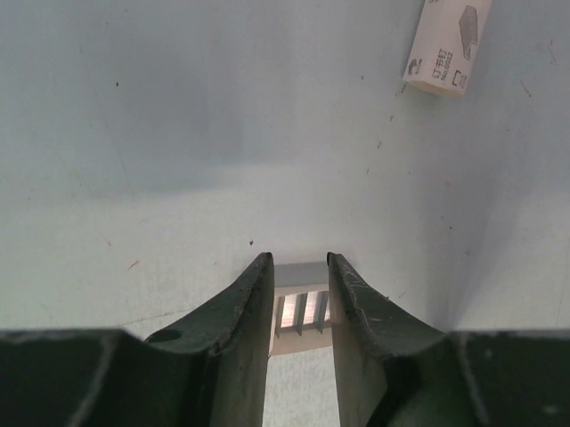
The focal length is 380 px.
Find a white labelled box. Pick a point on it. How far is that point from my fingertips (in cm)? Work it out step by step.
Where the fingertips would meet: at (299, 260), depth ≈ 14.9 cm
White labelled box: at (448, 46), depth ≈ 18.1 cm
Forward = object depth - fingertip depth = 18.1 - 14.9 = 3.2 cm
Right of the fingertips ≈ 7.0 cm
Down from the fingertips ≈ -9.8 cm
Total distance = sqrt(forward^2 + right^2 + down^2) = sqrt(3.2^2 + 7.0^2 + (-9.8)^2) = 12.5 cm
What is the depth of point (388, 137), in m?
0.204
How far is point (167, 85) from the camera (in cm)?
15.3
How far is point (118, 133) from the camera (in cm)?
15.0
